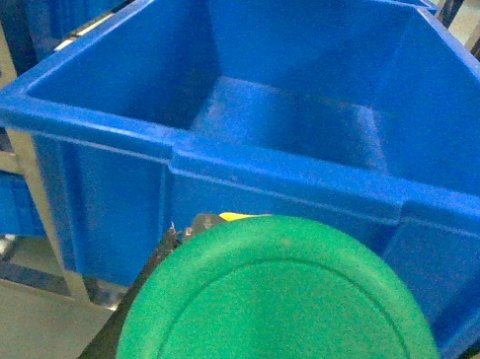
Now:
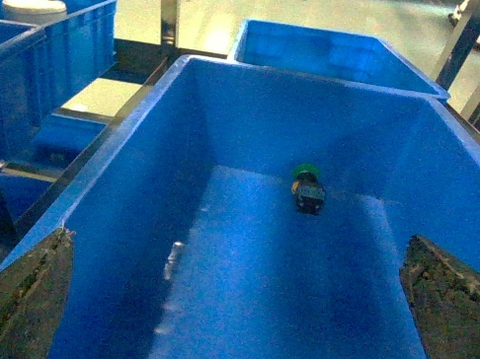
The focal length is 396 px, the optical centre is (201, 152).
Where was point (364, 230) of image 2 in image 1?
[353, 128]
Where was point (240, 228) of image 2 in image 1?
[240, 120]
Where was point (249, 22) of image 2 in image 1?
out of view
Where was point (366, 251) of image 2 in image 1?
[352, 142]
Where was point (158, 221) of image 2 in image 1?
[167, 112]
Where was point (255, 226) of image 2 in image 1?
[253, 120]
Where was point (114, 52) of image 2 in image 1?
out of view
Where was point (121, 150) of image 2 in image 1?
[136, 15]
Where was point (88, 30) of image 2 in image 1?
out of view
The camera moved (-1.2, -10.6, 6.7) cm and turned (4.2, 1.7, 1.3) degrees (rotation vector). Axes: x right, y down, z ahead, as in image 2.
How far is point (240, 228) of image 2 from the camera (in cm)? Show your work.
Same point in image 1: (240, 120)
Lens distortion: small
Without the rotation = (240, 120) rotated by (-4.2, -1.7, -1.3) degrees = (228, 148)
Parallax in y = 148 - 228 = -80 px
Pixels from centre = 148 - 152 = -4 px
Depth = (focal length * move down - pixels from centre * move ahead) / parallax = (396 * (-10.6) - (-4) * 6.7) / (-80) = (-4197.6 - (-26.8)) / (-80) = -4170.8 / (-80) = 52.1 cm
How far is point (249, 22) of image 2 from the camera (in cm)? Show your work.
Same point in image 1: out of view, so can't triangulate
Estimated depth ~ 94.0 cm
